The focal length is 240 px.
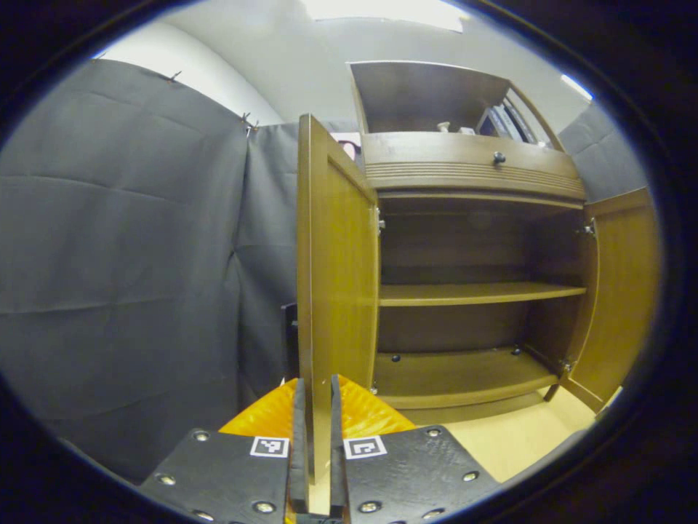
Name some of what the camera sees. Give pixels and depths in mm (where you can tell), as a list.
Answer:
- dark handle [289,338]
- bottom board [454,371]: 621 mm

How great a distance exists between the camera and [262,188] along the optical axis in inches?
41.94

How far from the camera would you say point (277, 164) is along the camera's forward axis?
43.58 inches

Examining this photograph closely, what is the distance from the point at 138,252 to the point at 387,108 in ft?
3.786

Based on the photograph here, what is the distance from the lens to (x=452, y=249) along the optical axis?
76.0 cm

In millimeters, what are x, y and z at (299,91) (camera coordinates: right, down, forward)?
(-468, -2263, 1965)

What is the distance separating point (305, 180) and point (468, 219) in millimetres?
768

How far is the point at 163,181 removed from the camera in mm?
600

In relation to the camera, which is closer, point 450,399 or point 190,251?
point 450,399

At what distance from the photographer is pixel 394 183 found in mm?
444

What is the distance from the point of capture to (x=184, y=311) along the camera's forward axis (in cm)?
64.7

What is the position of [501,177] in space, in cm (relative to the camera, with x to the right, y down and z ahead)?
(35.0, -21.0, 40.7)

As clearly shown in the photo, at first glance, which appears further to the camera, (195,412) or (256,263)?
(256,263)

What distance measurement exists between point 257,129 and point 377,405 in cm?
157.9

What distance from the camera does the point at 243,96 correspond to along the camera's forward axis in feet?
5.145

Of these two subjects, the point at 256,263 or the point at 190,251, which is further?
the point at 256,263

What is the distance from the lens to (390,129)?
853mm

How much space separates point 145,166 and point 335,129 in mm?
1080
